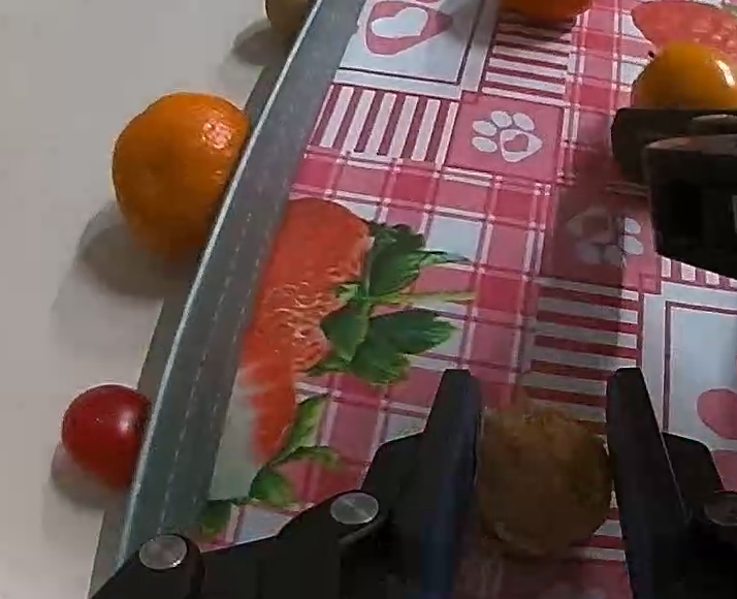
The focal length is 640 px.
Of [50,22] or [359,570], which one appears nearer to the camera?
[359,570]

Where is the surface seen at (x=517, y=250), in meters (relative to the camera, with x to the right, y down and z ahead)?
(0.036, -0.012, 0.152)

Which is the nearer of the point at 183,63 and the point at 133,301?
the point at 133,301

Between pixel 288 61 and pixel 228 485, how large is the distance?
0.309 feet

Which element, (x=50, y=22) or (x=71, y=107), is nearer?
(x=71, y=107)

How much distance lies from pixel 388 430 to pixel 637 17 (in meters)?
0.159

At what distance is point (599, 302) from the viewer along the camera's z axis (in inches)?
5.63

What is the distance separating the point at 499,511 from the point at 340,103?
0.397 ft

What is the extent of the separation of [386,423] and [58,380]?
8.2 centimetres

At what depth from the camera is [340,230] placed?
6.29 inches

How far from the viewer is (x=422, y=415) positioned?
0.136m

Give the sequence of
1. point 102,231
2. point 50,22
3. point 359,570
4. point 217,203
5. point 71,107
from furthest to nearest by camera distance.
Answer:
point 50,22 → point 71,107 → point 102,231 → point 217,203 → point 359,570

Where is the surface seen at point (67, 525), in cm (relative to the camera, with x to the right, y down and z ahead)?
(-7.2, 5.2, 12.9)

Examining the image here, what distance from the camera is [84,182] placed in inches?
6.71

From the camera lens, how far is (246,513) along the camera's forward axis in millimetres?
131

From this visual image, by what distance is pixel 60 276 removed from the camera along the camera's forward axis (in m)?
0.157

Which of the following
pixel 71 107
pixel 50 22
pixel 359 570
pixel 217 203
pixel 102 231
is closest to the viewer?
pixel 359 570

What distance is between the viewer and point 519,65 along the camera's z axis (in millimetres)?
180

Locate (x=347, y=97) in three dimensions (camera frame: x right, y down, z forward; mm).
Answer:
(-8, -58, 180)

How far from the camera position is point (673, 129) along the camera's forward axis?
129 mm

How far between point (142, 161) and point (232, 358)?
0.047m

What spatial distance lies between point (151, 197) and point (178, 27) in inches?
3.77

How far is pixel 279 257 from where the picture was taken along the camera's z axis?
15.8 cm
